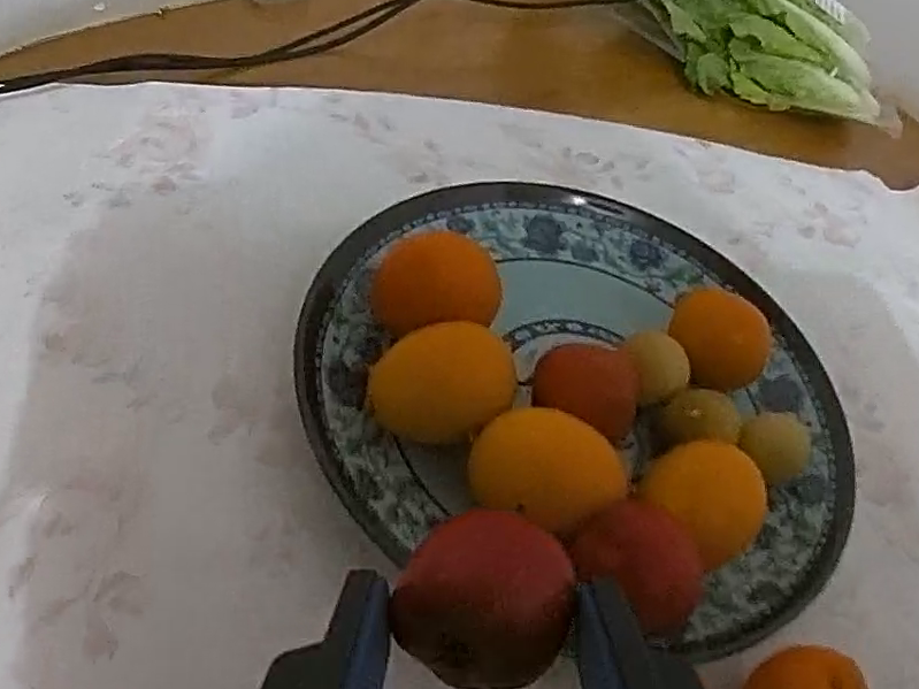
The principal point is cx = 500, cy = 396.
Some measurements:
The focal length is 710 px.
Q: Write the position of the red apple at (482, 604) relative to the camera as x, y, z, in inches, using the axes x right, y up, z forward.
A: (0.0, -1.2, 4.3)
